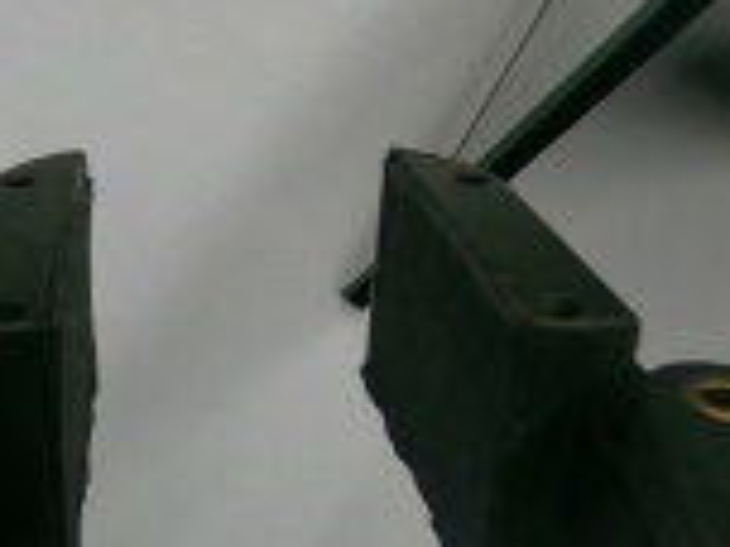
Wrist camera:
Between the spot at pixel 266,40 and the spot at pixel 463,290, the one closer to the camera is the spot at pixel 463,290.
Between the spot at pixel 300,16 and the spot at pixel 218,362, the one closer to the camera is the spot at pixel 218,362.
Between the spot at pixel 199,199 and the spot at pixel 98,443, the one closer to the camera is the spot at pixel 98,443.
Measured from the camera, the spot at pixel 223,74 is 0.224 metres away.
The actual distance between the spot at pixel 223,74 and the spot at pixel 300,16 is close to 0.027 metres.
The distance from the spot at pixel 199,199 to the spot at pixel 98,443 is 0.056 metres.
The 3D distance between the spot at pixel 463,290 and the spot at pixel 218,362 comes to 0.098 metres.
